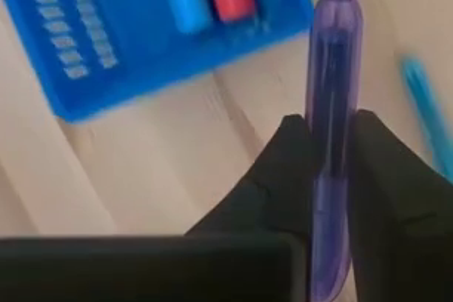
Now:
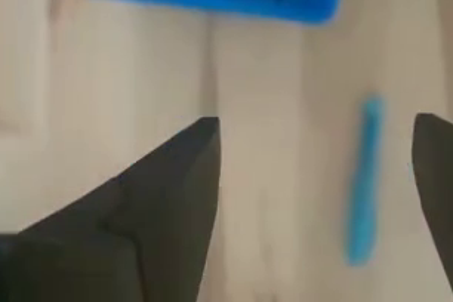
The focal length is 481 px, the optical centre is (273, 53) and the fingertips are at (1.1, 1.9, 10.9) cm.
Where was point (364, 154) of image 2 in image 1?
[426, 117]
